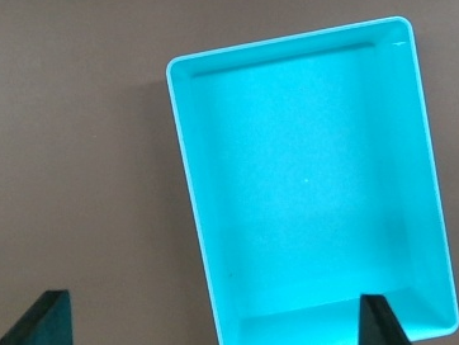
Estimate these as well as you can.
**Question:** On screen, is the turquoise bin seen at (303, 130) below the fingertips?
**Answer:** no

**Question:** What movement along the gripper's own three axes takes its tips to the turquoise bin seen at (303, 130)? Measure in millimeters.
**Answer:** right by 76 millimetres, up by 7 millimetres, forward by 416 millimetres

